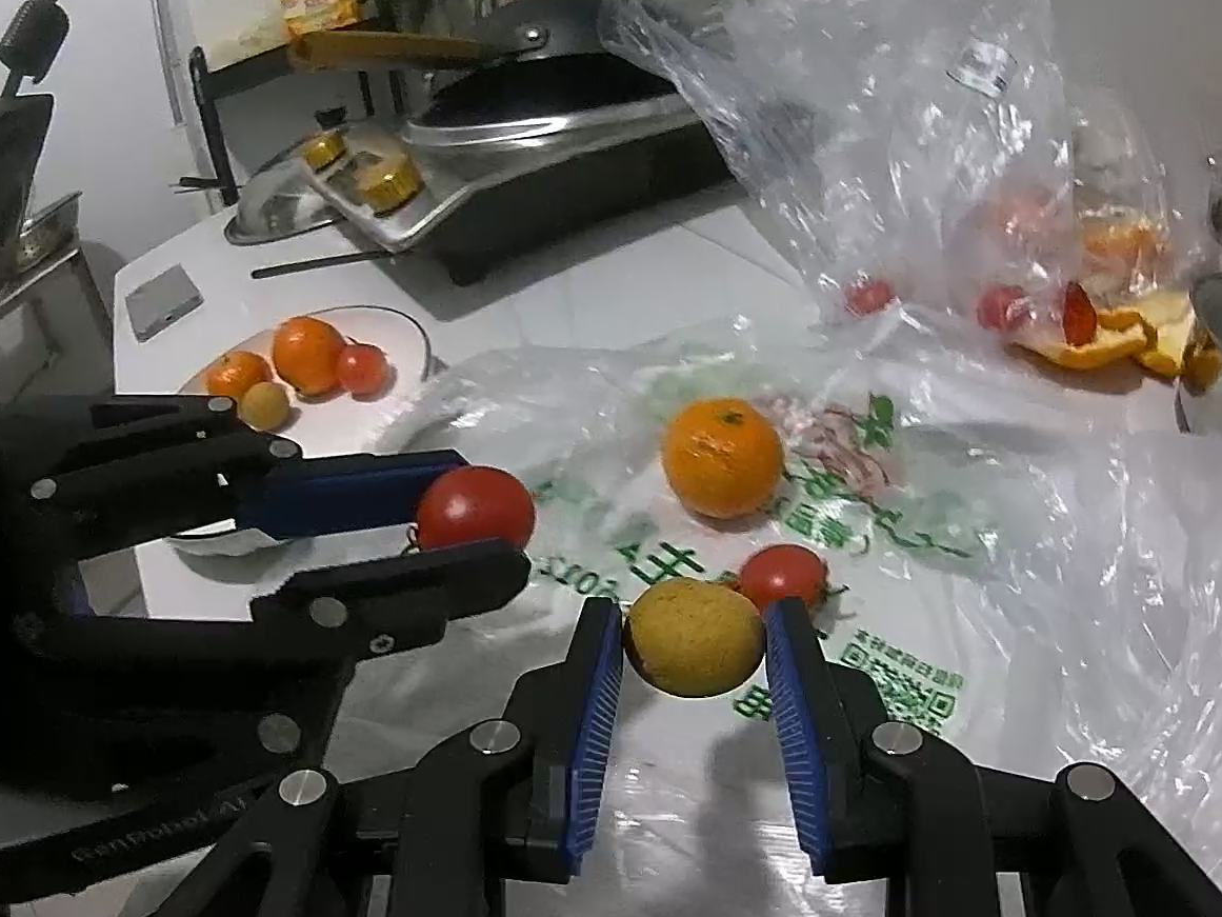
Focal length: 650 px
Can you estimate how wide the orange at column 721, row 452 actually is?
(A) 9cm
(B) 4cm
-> (B)
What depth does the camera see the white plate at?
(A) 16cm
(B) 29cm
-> (B)
